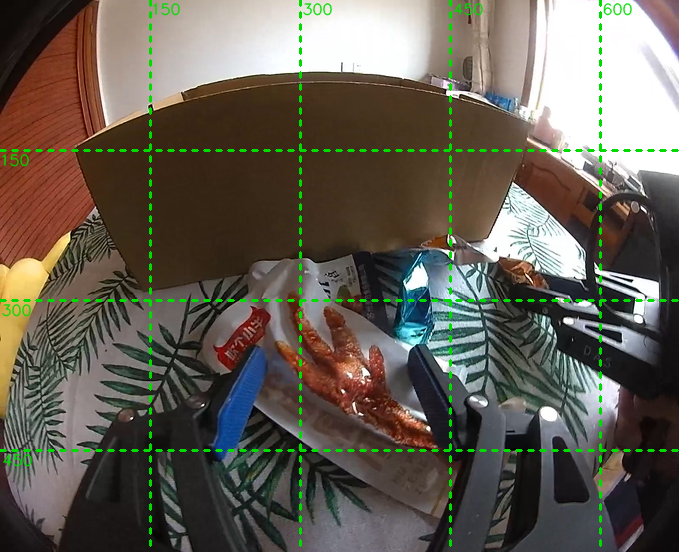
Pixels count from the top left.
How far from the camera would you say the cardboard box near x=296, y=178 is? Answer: The cardboard box near x=296, y=178 appears at a camera distance of 131 mm.
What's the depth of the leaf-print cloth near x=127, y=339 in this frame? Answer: In this image, the depth of the leaf-print cloth near x=127, y=339 is roughly 130 mm.
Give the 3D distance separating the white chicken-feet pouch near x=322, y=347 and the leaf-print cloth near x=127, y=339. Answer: The direct distance between the white chicken-feet pouch near x=322, y=347 and the leaf-print cloth near x=127, y=339 works out to 135 mm.
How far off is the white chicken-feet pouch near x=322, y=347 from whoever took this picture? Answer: Looking through the camera, the white chicken-feet pouch near x=322, y=347 is about 117 mm away.
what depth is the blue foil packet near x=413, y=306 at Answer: The blue foil packet near x=413, y=306 sits 124 mm from the camera.
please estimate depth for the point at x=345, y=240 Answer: The point at x=345, y=240 lies at roughly 175 mm from the camera.
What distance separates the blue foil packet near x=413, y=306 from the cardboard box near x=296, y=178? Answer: The Euclidean distance from the blue foil packet near x=413, y=306 to the cardboard box near x=296, y=178 measures 90 mm.
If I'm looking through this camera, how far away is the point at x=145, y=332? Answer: The depth at the point at x=145, y=332 is 136 mm.
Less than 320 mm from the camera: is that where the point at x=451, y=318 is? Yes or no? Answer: Yes
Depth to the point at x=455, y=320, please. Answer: Along the camera's viewing axis, the point at x=455, y=320 is 155 mm out.
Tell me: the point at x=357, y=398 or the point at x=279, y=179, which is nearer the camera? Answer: In the comparison between the point at x=357, y=398 and the point at x=279, y=179, the closer to the camera is the point at x=357, y=398.
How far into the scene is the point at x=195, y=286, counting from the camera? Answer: The distance between the lens and the point at x=195, y=286 is 165 mm.
